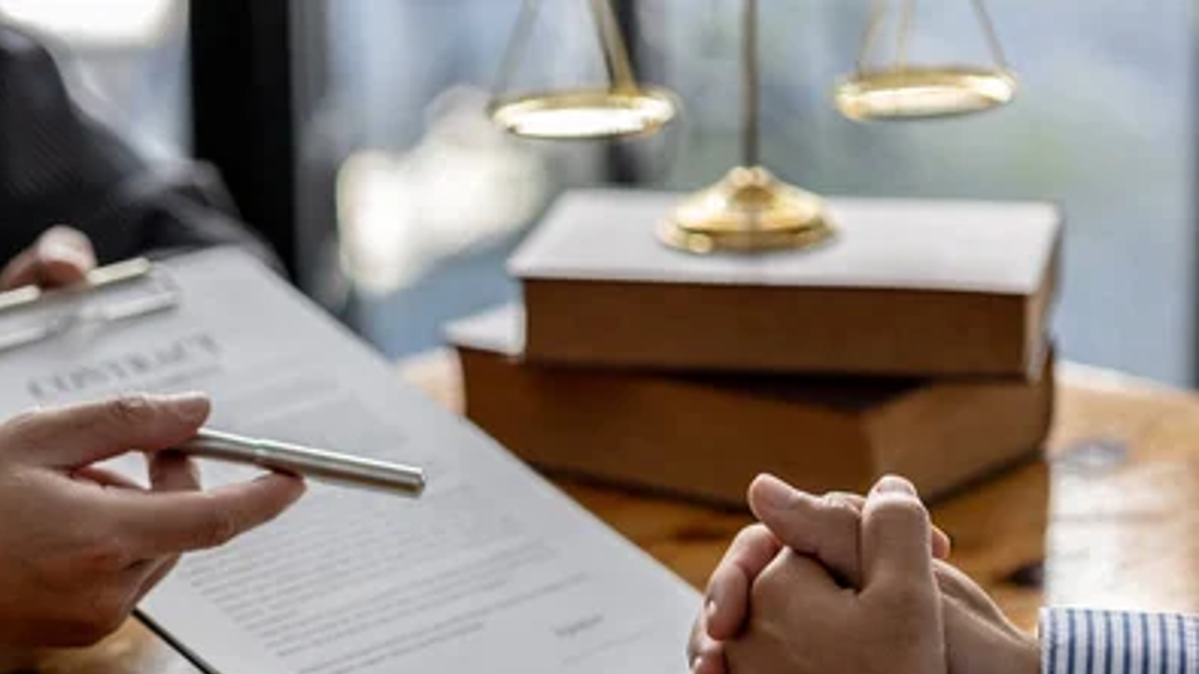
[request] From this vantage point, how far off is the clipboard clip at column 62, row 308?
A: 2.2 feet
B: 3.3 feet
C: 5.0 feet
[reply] C
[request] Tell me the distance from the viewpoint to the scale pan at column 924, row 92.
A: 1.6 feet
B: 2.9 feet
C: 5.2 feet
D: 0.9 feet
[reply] C
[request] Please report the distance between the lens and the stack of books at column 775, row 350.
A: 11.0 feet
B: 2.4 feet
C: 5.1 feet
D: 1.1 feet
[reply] C
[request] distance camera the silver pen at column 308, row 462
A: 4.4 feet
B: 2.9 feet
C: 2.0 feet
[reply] A
